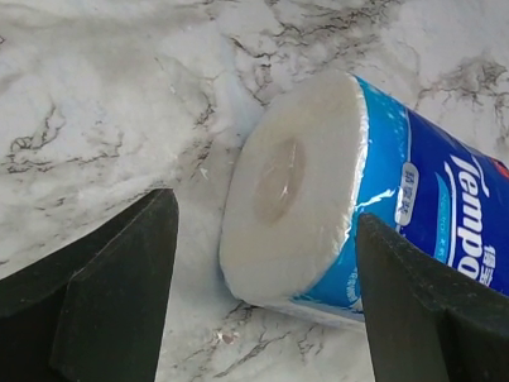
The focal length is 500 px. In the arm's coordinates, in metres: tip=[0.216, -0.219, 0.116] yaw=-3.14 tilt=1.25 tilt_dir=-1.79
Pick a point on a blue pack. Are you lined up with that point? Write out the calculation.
Blue pack: pixel (449, 197)
Where the gripper would land if lowered straight down: (146, 258)
Gap right in the image ≈ 0.086 m
Gap up in the image ≈ 0.019 m
Image right, in the arm's axes = (cos(yaw), sin(yaw)) = (cos(-3.14), sin(-3.14)) = (-1.000, -0.002)
Image up, in the arm's axes = (-sin(yaw), cos(yaw)) = (0.002, -1.000)
Move = gap right × image right + gap up × image up = 0.086 × (-1.000, -0.002) + 0.019 × (0.002, -1.000) = (-0.086, -0.019) m
New position = tip + move = (0.216, -0.219) + (-0.086, -0.019) = (0.130, -0.238) m
Distance to move = √((-0.086)² + (-0.019)²) = 0.088 m
Lined up (within 0.02 m)? 0.088 ≥ 0.02, so no
